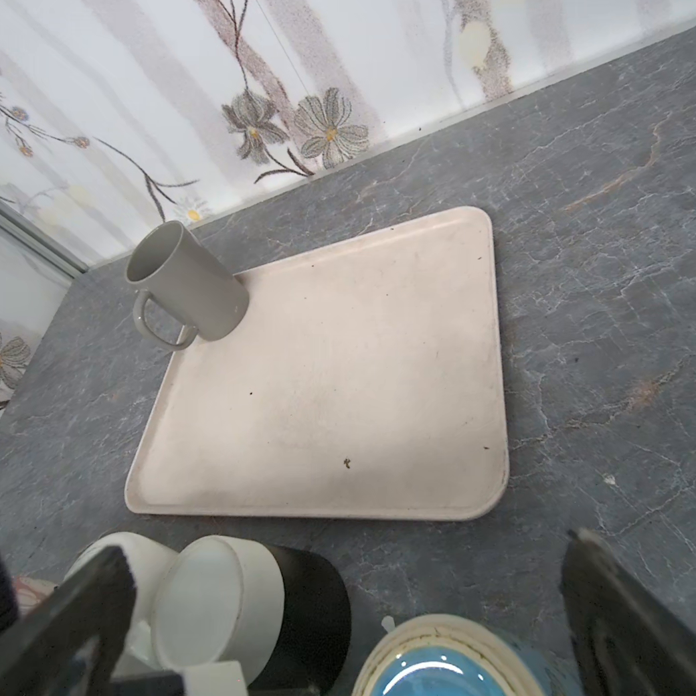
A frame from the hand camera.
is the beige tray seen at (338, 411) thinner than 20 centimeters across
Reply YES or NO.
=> NO
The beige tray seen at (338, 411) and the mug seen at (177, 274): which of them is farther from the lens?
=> Of the beige tray seen at (338, 411) and the mug seen at (177, 274), the more remote from the camera is the mug.
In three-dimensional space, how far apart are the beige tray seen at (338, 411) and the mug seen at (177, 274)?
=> Between the beige tray seen at (338, 411) and the mug seen at (177, 274), the distance is 21.3 centimeters.
